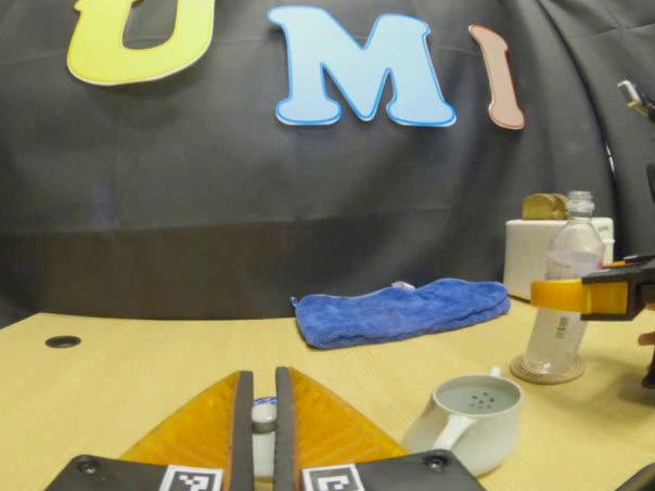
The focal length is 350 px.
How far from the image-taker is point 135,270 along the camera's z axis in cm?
55.1

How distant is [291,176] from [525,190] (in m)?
0.590

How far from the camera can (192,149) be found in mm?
556

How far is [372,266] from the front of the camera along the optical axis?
2.245 feet

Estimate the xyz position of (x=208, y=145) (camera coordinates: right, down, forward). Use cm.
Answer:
(-20.7, -20.2, 56.6)

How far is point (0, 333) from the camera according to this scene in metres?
0.365

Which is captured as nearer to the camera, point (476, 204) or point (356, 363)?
point (356, 363)

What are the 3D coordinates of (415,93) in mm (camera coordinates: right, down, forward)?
(202, -355, 657)

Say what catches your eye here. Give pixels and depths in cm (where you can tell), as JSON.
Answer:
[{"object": "small teapot lid", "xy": [264, 416]}, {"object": "bench", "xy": [33, 397], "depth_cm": 22.8}]

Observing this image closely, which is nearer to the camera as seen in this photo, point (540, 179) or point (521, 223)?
point (521, 223)

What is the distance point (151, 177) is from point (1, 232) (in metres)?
0.335

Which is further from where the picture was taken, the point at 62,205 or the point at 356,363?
the point at 62,205

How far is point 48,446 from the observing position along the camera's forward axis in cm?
16.4

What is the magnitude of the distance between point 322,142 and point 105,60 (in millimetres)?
463

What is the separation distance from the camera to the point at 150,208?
0.541m

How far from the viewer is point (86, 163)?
1.598 ft

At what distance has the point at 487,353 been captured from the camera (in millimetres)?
414

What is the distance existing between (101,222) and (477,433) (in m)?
0.622
